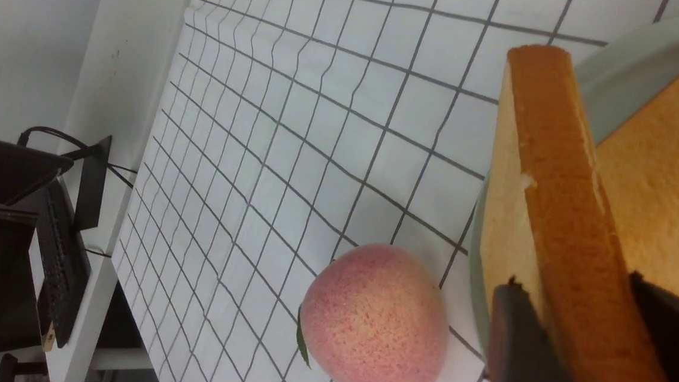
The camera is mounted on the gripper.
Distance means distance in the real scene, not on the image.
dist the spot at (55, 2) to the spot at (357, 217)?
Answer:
About 160.5 cm apart.
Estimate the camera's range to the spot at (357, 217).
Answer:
It's 37.5 cm away.
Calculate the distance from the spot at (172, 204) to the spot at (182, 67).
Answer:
I'd say 19.3 cm.
